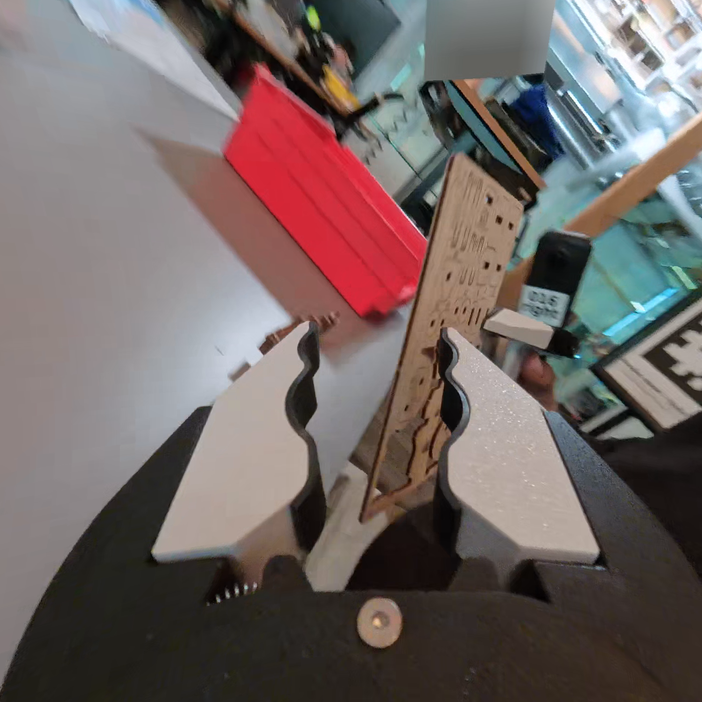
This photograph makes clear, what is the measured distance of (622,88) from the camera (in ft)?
11.831

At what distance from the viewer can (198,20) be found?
3.159 metres

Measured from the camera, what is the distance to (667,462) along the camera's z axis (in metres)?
0.270

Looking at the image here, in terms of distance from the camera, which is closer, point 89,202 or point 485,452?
point 485,452

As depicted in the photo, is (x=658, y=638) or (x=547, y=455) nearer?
(x=658, y=638)

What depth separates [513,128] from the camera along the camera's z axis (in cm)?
156.9

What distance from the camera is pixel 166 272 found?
10.86 inches

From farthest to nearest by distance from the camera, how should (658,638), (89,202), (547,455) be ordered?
(89,202), (547,455), (658,638)

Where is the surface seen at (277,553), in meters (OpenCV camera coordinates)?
(-0.013, 0.036, 0.067)

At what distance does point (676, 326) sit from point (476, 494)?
876 mm

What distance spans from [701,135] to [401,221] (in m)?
2.821

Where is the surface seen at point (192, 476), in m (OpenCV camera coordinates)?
(-0.031, 0.025, 0.078)

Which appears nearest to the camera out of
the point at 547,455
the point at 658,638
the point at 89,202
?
the point at 658,638

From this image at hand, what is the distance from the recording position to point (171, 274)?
278 millimetres

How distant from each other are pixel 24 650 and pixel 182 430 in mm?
43

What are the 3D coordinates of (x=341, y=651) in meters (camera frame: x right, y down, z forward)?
(-0.001, 0.038, 0.046)

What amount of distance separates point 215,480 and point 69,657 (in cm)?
3.0

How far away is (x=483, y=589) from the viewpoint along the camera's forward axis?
0.054m

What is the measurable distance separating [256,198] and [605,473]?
49.2cm

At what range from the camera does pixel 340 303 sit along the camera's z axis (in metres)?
0.464

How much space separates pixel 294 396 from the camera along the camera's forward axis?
0.099 metres
